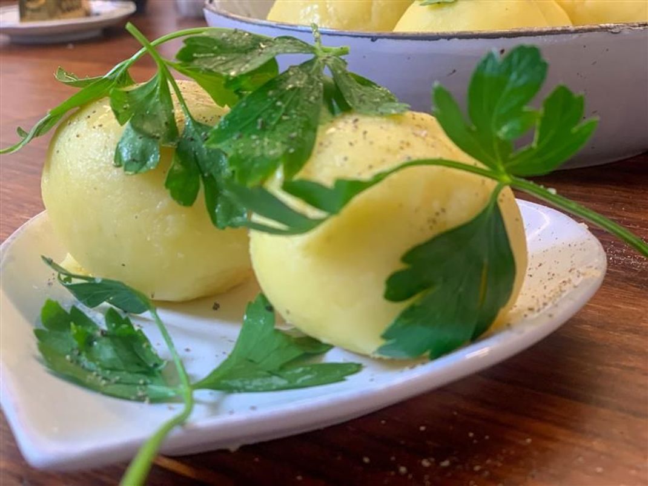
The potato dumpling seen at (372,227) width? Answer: Approximately 0.062 m.
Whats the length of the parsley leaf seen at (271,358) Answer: Best guess, 0.042 m.
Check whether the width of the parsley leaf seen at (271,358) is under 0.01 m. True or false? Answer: false
